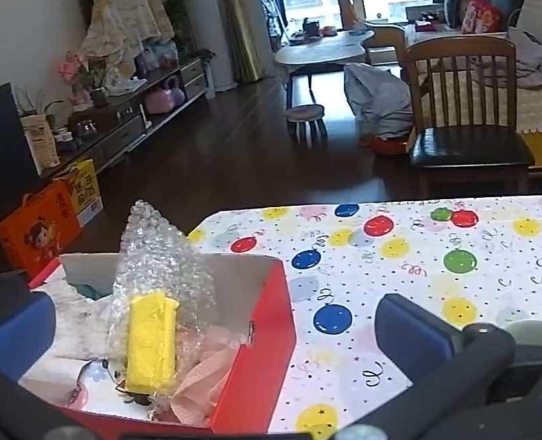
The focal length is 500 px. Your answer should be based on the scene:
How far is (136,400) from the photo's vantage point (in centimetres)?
39.3

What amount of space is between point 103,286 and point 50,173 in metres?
2.181

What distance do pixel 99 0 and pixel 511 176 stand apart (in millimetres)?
3045

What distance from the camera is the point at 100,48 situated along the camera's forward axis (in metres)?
3.248

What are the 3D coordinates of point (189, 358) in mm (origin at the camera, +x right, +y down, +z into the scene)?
(-66, 118, 402)

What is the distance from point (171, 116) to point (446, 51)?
250.4 cm

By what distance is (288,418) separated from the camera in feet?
1.398

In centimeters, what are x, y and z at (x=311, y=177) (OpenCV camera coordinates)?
(22.2, -22.8, 268.3)

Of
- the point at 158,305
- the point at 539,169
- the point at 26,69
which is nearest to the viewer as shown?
the point at 158,305

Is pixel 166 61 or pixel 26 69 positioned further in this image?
pixel 166 61

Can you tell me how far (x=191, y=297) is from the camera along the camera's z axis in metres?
0.437

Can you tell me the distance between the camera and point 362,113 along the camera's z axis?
2651 millimetres

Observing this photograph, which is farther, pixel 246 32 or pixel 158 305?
pixel 246 32

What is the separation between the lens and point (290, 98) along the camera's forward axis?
344.0cm

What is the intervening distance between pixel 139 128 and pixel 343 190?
1.677m

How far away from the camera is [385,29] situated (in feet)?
13.641

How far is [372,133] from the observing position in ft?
8.991

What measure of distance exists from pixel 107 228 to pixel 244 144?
1196 millimetres

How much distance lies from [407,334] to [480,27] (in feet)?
10.856

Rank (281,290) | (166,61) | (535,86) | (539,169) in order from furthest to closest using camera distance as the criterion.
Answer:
(166,61) → (539,169) → (535,86) → (281,290)

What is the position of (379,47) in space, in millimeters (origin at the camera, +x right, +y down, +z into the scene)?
(1025, -1559, 4276)

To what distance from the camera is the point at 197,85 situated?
14.187 ft

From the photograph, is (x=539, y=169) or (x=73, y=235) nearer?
(x=539, y=169)
